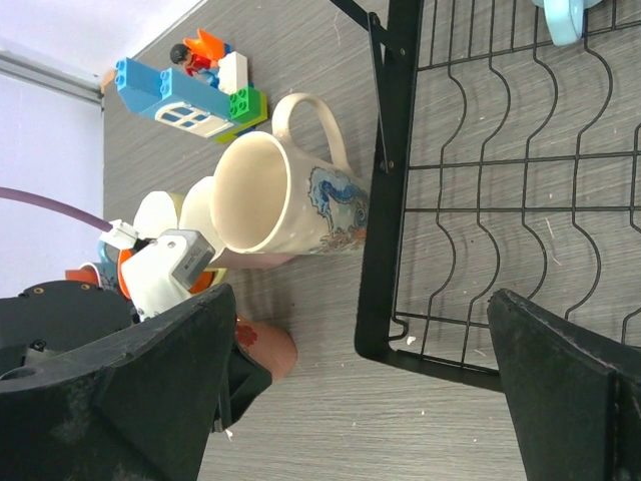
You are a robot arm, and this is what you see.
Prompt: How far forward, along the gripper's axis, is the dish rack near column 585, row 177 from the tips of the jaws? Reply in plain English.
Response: Close to 16.1 centimeters.

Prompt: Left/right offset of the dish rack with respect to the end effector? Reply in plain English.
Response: 16.4 centimeters right, more or less.

